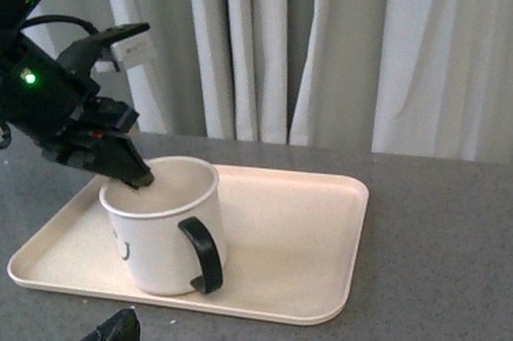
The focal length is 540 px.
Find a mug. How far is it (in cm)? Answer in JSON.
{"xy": [166, 223], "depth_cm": 40.8}
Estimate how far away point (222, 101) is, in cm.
67.0
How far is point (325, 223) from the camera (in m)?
0.546
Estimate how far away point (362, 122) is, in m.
0.676
